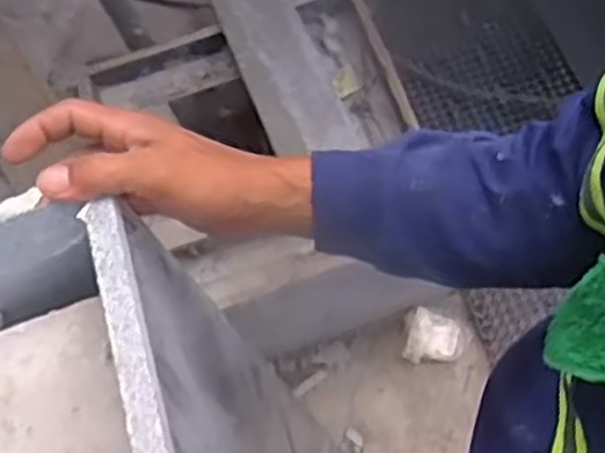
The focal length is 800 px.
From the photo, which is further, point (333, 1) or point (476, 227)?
point (333, 1)

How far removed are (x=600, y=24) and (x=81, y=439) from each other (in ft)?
4.65

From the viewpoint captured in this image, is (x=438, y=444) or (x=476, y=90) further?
(x=476, y=90)

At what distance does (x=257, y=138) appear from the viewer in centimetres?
150.6

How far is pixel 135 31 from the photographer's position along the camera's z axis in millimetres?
1479

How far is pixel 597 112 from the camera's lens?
0.47 meters

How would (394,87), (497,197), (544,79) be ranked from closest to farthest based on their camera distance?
(497,197) < (394,87) < (544,79)

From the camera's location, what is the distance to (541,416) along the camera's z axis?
18.96 inches

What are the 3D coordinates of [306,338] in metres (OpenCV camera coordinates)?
(0.011, 0.219, 1.623)

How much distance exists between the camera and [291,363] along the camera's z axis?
1639 millimetres

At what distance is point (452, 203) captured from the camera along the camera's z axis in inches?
19.86

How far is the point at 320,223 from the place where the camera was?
0.52 metres

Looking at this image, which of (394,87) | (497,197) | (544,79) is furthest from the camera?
(544,79)

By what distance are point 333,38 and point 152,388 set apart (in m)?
1.17

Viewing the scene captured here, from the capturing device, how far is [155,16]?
1925 mm

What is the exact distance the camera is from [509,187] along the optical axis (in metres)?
0.50

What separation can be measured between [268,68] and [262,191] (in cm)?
93.1

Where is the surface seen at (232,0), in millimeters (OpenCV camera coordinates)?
(-127, -412, 1451)

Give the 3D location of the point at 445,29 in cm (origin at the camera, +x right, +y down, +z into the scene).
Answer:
(33.5, -46.1, 183.0)

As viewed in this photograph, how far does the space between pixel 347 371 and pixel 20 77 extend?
1.03 m

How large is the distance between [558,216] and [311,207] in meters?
0.15

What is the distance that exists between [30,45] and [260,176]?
1.57 meters

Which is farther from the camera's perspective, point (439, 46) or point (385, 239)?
point (439, 46)
